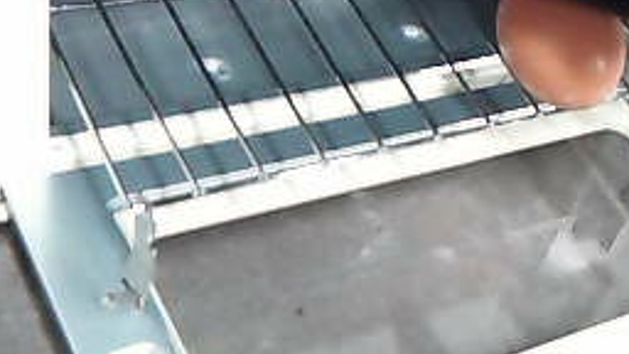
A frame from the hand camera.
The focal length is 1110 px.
Determine the physical width of the egg at (561,45). Measure in centimetres.

5.1 centimetres.

What depth does the camera see the egg at (561,45) at in centimetres?

41.9 centimetres.

